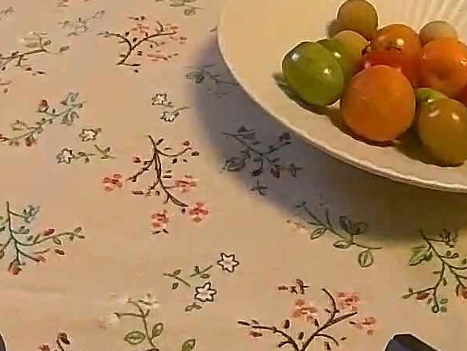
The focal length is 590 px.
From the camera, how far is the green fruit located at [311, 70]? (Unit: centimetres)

Estimated at 27 centimetres.

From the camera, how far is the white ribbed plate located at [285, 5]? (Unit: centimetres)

Estimated at 34 centimetres.

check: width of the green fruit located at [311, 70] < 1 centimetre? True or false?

False

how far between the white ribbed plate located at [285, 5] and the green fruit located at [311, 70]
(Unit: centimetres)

Looks like 9 centimetres.

